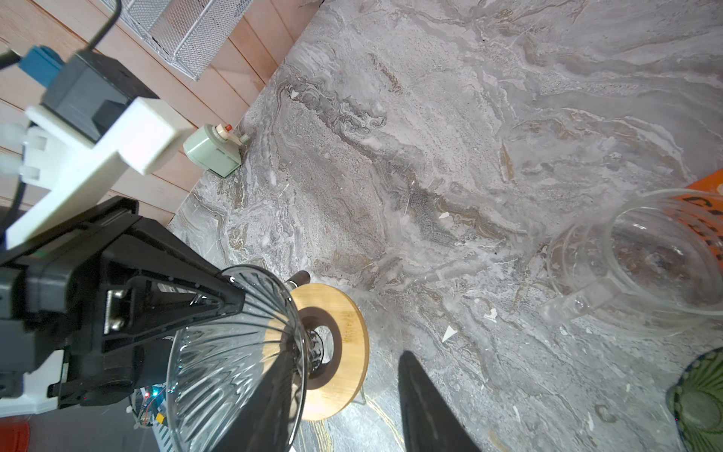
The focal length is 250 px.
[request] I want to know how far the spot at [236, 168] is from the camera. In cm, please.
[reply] Its depth is about 52.3 cm.
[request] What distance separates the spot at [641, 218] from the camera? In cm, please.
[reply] Depth: 24.8 cm.
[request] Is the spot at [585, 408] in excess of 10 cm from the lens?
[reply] yes
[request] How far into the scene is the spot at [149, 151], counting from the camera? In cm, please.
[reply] That's 12.4 cm.
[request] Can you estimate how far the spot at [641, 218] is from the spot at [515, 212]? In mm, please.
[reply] Roughly 103 mm.
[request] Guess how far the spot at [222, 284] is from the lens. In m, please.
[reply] It's 0.169 m away.
